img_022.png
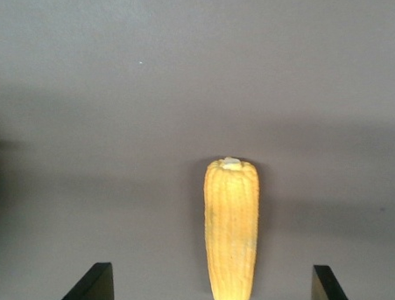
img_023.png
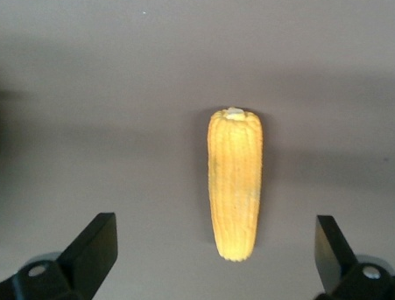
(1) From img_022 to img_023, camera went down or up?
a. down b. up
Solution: a
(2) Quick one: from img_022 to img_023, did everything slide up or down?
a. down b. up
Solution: b
